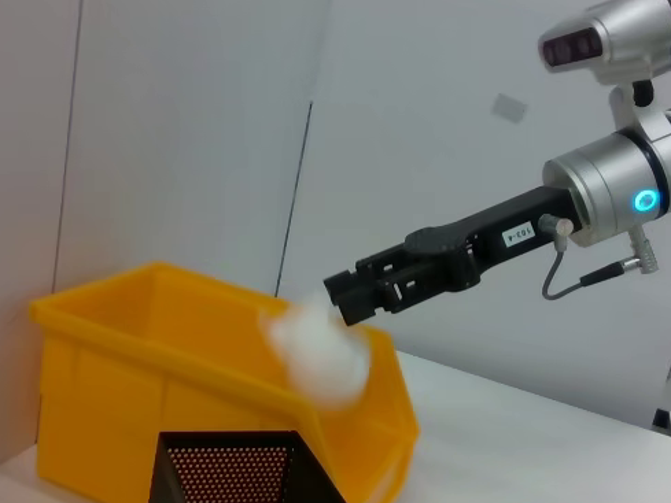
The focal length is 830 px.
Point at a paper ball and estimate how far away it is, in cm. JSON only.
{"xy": [316, 341], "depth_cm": 53.2}
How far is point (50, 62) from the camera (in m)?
0.485
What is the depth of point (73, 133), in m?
0.521
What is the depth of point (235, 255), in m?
0.816
